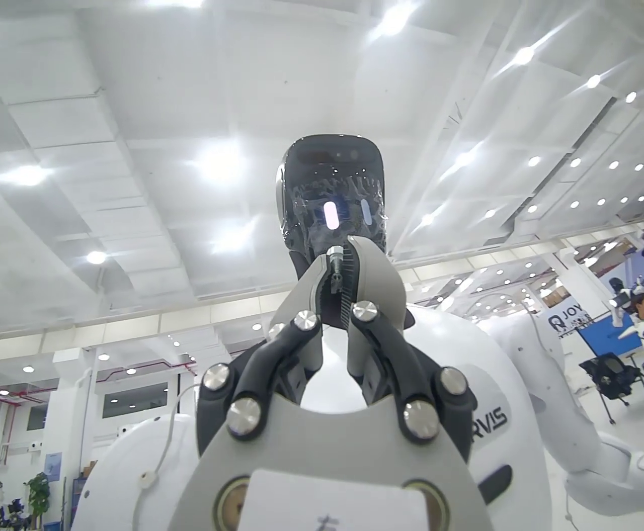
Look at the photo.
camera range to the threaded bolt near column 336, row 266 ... 12.5 cm
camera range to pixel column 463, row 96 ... 345.4 cm
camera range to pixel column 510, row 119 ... 378.6 cm
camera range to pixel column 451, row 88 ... 334.9 cm
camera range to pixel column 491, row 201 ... 499.8 cm
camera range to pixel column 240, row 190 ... 369.8 cm
